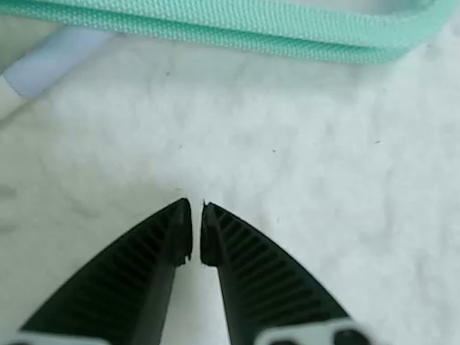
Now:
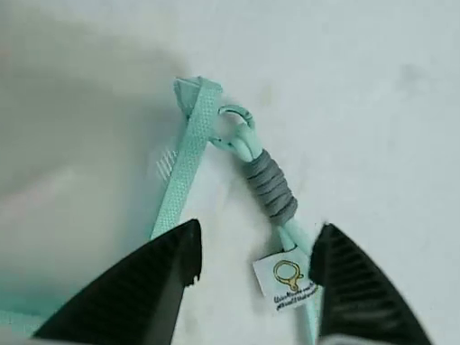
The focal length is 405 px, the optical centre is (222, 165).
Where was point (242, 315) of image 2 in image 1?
out of view
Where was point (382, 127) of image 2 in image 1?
out of view
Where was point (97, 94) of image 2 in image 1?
out of view
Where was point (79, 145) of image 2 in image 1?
out of view
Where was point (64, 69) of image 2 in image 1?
out of view
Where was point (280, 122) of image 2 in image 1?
out of view
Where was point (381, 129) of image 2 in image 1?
out of view
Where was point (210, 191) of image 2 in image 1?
out of view
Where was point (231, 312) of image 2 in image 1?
out of view
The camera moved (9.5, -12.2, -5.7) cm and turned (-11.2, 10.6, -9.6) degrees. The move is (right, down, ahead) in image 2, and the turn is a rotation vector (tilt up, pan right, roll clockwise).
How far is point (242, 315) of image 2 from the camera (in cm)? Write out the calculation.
In image 1: out of view, so can't triangulate
Estimated depth ≈ 21.5 cm
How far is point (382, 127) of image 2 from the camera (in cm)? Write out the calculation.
In image 1: out of view, so can't triangulate
Estimated depth ≈ 22.4 cm
